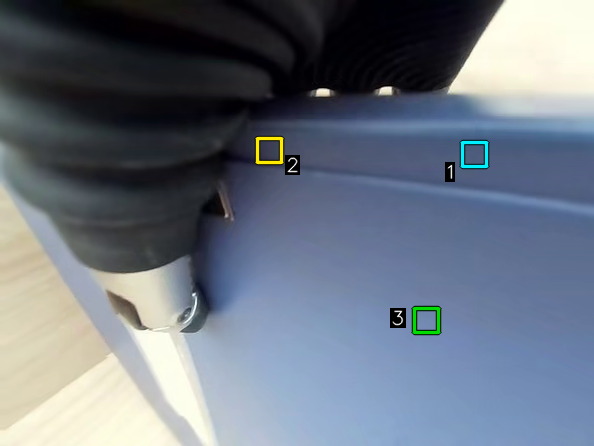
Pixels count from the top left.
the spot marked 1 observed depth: 0.046 m
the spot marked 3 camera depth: 0.064 m
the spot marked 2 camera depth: 0.067 m
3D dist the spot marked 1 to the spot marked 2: 0.040 m
